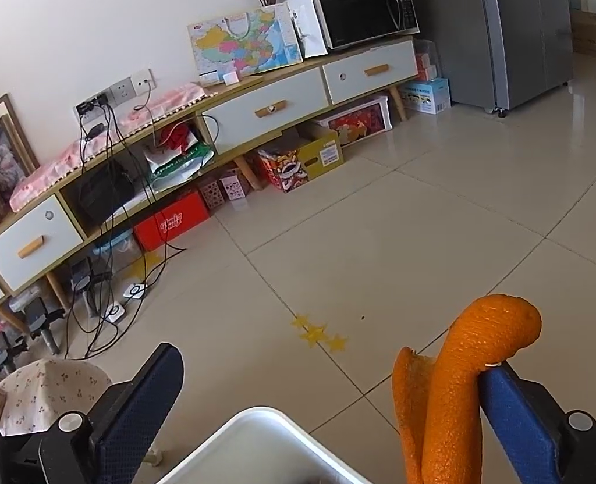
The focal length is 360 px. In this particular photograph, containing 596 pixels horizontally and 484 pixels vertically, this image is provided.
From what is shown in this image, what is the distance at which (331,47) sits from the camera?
116.8cm

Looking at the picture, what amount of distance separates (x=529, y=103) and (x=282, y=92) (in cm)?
119.5

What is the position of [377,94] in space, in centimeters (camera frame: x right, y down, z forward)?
(33.1, -63.5, 142.5)

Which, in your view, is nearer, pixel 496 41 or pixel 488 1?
pixel 488 1

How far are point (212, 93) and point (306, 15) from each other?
465 mm

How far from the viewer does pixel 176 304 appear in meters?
0.969

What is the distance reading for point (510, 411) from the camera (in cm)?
7.7

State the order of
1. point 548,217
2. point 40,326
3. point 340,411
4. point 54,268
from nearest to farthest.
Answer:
point 340,411, point 548,217, point 40,326, point 54,268

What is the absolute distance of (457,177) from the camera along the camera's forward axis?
105.1 centimetres

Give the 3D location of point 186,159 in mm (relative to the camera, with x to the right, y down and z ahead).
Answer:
(-374, -273, 1140)

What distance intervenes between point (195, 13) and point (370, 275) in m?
1.196

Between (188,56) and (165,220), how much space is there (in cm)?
65.5

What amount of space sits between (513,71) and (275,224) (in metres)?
1.180

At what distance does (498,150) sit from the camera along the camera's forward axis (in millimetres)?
1110

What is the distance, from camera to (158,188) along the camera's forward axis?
1.129m

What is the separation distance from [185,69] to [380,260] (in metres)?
1.057

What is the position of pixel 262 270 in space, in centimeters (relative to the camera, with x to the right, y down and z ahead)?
(-9.8, 7.6, 97.4)

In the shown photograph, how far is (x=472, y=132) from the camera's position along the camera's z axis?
1269 millimetres

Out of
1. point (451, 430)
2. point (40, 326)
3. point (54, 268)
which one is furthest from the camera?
point (54, 268)

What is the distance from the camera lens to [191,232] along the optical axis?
127.8 centimetres

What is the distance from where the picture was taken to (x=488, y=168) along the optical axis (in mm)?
1041

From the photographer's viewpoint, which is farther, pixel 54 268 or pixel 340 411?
pixel 54 268

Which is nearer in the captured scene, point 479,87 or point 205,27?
point 205,27
